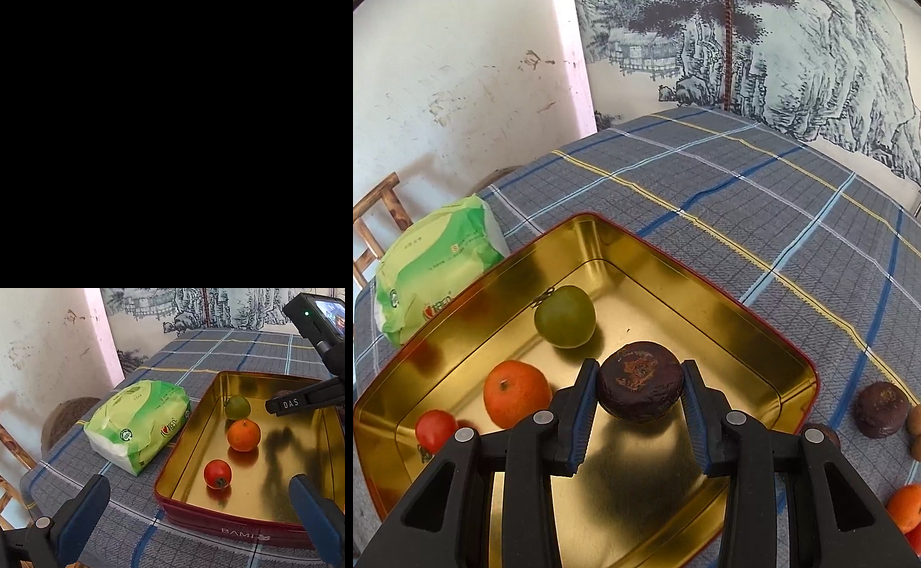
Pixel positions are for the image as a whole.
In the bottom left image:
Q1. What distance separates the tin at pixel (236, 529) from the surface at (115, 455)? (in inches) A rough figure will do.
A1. Around 6 in.

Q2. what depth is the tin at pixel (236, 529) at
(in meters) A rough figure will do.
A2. 0.16 m or so.

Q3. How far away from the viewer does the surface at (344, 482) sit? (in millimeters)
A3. Depth: 149 mm.

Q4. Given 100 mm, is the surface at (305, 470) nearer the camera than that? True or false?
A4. False.

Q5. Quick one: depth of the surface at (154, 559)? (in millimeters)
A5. 175 mm or so.

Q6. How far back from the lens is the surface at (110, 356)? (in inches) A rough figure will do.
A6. I'd say 42 in.

